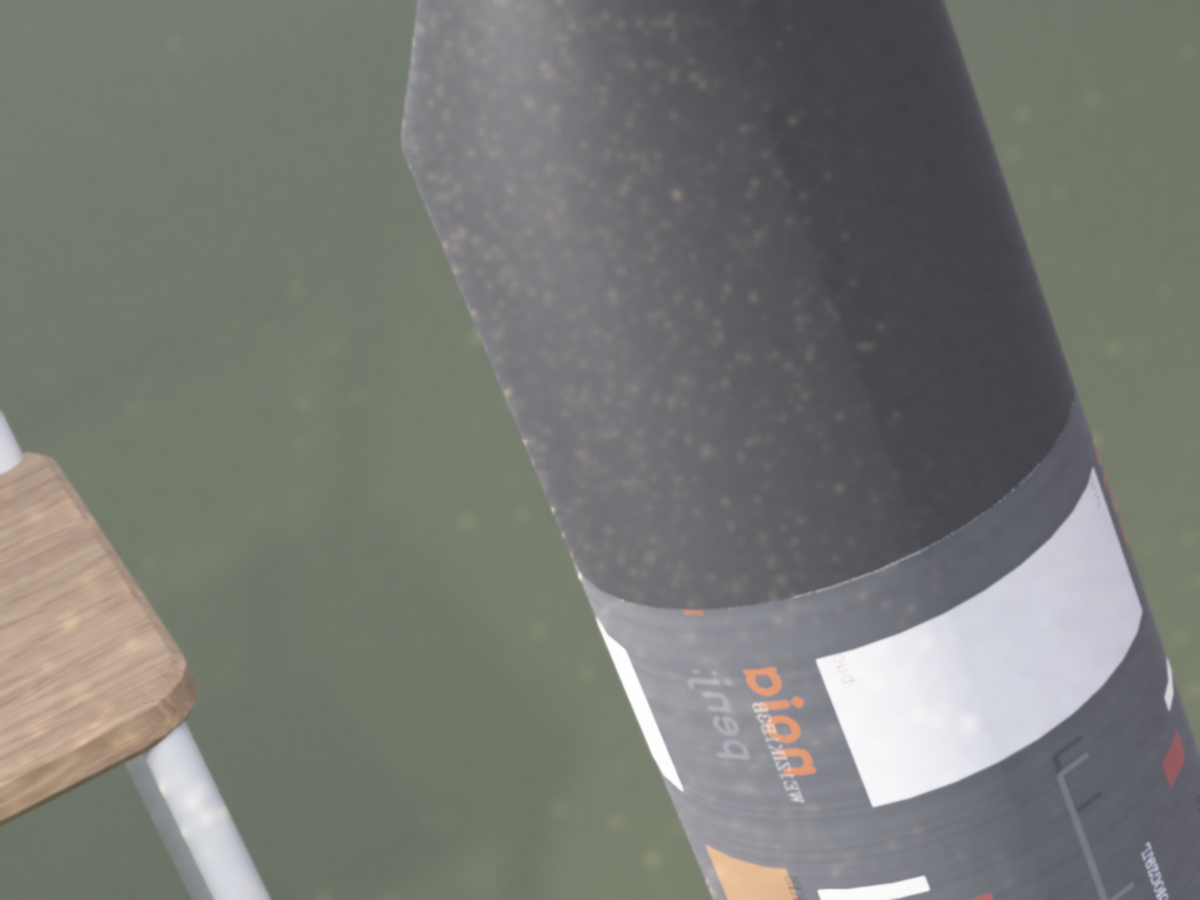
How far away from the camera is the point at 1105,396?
2.874 meters

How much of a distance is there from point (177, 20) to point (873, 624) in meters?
4.109

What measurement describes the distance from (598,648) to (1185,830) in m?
2.197

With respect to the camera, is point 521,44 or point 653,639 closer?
point 521,44

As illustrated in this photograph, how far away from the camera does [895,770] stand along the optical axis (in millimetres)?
585

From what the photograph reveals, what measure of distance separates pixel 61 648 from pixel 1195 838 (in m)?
1.483

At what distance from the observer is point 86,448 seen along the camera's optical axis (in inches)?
138.09

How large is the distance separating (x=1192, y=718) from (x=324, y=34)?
84.50 inches

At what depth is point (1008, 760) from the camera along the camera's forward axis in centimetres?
58.8

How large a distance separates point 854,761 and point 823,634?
24mm

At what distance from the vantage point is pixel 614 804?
8.542ft

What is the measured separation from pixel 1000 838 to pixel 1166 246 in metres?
2.518

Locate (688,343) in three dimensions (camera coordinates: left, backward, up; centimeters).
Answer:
(-1.3, -55.2, 1.6)

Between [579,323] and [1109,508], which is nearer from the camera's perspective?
[579,323]

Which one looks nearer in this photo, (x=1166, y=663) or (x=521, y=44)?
(x=521, y=44)

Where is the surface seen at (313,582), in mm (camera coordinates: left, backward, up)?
(241, -3083, -111)

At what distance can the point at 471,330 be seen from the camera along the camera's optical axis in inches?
134.94

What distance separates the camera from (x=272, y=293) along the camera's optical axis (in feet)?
12.092

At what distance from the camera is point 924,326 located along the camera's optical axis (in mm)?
560

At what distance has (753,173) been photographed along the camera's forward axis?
1.773ft

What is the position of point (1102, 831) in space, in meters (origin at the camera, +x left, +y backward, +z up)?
(-0.082, -0.601, -0.062)
